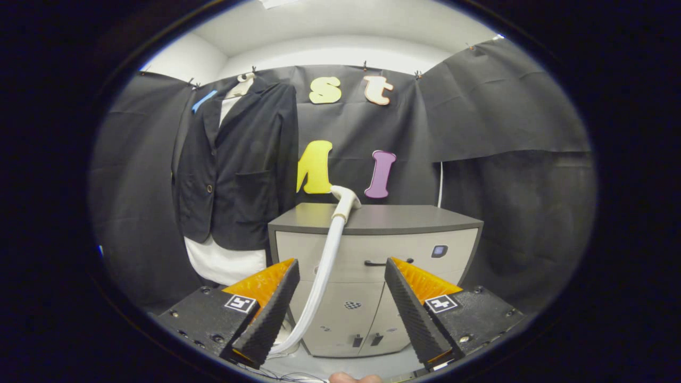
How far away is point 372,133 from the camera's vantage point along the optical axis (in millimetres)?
894

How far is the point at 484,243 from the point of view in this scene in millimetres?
560

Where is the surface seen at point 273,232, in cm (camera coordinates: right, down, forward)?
(-14.9, 9.0, 32.4)

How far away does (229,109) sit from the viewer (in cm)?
38.5

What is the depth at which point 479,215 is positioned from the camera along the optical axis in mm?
619

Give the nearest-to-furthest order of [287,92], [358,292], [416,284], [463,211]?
[416,284] < [358,292] < [287,92] < [463,211]

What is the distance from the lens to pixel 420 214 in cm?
47.6

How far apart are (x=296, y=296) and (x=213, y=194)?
0.38 meters

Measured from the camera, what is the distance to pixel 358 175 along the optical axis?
0.92m

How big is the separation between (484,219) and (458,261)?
436 mm

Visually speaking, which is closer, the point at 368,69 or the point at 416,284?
the point at 416,284

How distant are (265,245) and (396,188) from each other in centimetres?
76.4

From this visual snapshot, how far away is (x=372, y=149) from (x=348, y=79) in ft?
1.89

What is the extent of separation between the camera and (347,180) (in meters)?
0.91

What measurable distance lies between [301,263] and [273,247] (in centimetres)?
7.3

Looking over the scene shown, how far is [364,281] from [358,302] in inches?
3.26

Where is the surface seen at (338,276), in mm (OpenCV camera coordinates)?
(-15, 207, 335)

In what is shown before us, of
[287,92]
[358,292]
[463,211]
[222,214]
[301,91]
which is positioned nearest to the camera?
[358,292]

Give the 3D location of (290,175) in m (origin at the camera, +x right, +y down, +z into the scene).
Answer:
(-0.160, -0.064, 0.480)

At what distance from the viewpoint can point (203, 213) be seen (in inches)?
14.18

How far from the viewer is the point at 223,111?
1.259 ft

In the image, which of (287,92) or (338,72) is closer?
(287,92)

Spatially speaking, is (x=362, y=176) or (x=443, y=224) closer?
(x=443, y=224)
